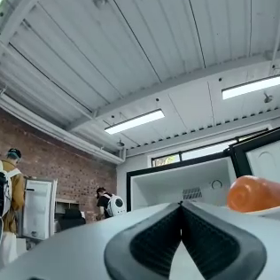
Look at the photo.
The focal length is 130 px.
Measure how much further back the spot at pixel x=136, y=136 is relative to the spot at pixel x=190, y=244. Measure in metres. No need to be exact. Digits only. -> 3.6
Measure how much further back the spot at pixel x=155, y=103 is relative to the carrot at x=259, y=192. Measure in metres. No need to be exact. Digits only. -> 2.4
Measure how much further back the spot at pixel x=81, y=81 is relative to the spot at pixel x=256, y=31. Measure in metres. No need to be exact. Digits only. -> 1.1
